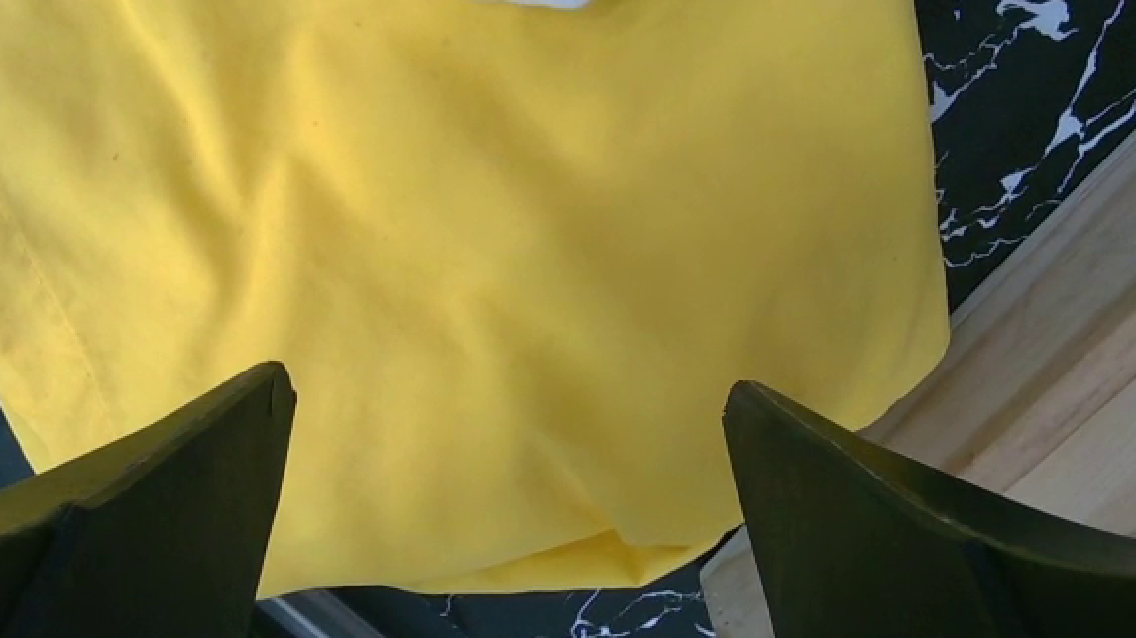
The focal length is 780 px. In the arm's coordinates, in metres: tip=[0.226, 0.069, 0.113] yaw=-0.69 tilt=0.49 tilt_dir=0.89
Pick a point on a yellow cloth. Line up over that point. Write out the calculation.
Yellow cloth: at (191, 141)
Where the gripper would land: (503, 273)
Offset right in the image ≈ -0.083 m
Offset up in the image ≈ 0.035 m
Image right, in the arm's axes = (cos(yaw), sin(yaw)) = (cos(-0.69), sin(-0.69)) = (0.771, -0.637)
Image up, in the arm's axes = (-sin(yaw), cos(yaw)) = (0.637, 0.771)
Move = offset right × image right + offset up × image up = -0.083 × (0.771, -0.637) + 0.035 × (0.637, 0.771) = (-0.042, 0.080) m
Target = tip + move = (0.226, 0.069) + (-0.042, 0.080) = (0.184, 0.149) m
Distance to move = √((-0.042)² + 0.080²) = 0.090 m
Lined up already (within 0.02 m)? 0.090 ≥ 0.02, so no
